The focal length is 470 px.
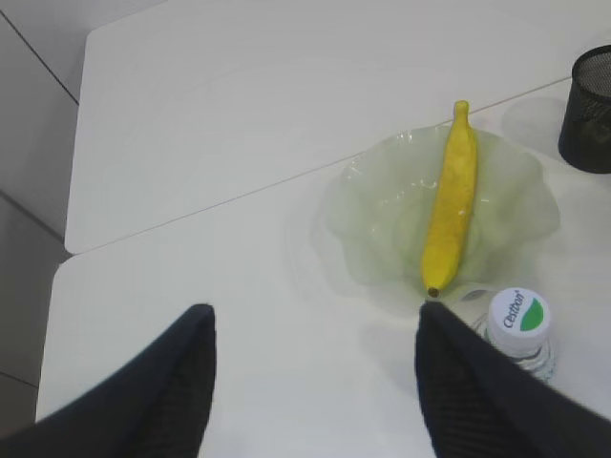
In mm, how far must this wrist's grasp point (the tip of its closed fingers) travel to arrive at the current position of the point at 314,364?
357

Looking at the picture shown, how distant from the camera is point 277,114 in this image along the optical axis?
693mm

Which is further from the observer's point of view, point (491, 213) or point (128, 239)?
point (128, 239)

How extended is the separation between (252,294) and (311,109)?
296mm

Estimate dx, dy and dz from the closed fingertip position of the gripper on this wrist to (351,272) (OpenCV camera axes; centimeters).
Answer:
(4.2, 2.6, 33.7)

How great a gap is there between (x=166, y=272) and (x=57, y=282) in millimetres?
155

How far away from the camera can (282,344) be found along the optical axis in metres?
0.479

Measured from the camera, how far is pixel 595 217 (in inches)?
18.69

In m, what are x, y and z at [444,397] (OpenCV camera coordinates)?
(0.029, 0.038, 0.099)

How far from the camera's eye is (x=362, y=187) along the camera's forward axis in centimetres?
52.7

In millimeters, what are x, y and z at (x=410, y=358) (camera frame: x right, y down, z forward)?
(97, 134, 438)

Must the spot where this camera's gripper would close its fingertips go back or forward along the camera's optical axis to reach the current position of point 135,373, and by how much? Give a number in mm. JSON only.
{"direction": "back", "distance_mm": 36}

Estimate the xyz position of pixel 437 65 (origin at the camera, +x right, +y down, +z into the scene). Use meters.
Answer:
(0.186, -0.210, 0.667)

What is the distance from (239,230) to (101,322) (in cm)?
19.1

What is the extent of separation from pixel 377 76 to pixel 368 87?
24 millimetres

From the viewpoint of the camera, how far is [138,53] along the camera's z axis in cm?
89.4

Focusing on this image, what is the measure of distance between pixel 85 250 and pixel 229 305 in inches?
9.48

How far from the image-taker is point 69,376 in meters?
0.522

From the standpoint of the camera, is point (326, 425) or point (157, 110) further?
point (157, 110)

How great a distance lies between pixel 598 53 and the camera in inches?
18.69

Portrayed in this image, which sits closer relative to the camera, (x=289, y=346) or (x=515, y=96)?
(x=289, y=346)

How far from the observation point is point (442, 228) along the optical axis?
0.470 metres

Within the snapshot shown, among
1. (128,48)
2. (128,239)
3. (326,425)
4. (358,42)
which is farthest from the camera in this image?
(128,48)

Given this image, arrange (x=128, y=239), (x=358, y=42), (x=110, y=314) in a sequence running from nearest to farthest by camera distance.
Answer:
(x=110, y=314) → (x=128, y=239) → (x=358, y=42)

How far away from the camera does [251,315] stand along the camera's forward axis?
1.663 feet

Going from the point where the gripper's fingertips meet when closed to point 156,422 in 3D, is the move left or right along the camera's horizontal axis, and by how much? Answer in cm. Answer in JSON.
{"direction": "left", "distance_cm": 2.7}

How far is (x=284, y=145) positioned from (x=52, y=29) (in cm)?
65.8
